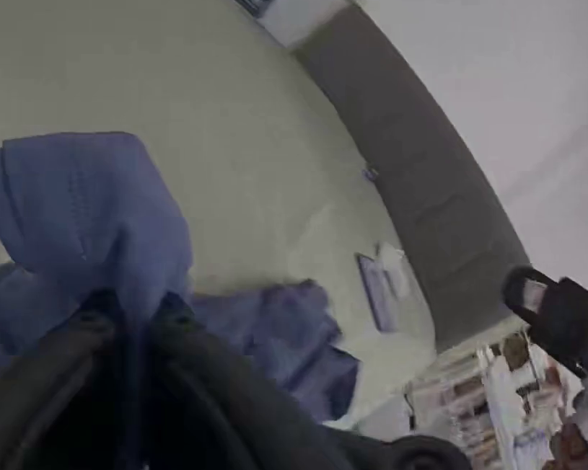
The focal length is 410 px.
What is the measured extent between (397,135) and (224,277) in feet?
2.844

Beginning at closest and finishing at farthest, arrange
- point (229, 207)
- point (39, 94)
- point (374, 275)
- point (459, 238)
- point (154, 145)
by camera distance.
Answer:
point (39, 94), point (154, 145), point (229, 207), point (374, 275), point (459, 238)

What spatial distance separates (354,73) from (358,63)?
0.036 metres

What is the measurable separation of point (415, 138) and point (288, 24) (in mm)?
670

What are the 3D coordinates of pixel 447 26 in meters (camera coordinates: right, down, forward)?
(0.781, -0.878, 1.706)

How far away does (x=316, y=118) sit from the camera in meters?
1.068

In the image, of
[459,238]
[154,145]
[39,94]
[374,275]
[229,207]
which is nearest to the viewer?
[39,94]

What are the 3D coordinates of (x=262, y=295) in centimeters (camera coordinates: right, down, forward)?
(-3.2, 6.6, 45.8)

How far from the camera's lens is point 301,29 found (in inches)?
55.35

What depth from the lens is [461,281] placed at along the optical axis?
1.005 m

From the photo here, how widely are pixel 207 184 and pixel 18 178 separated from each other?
15.11 inches

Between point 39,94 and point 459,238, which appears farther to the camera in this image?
point 459,238

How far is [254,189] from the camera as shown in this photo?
0.581m

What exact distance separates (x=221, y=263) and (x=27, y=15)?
1.122 feet

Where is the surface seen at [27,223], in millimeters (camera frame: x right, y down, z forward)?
(-75, 0, 101)

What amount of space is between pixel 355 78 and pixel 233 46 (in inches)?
20.70

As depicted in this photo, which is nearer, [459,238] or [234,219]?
[234,219]

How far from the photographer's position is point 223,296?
411 millimetres

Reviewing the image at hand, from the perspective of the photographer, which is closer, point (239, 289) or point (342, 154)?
point (239, 289)

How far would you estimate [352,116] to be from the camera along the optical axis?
1.227 m

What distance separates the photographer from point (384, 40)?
1.232m

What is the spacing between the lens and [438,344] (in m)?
0.994

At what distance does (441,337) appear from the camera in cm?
99.6
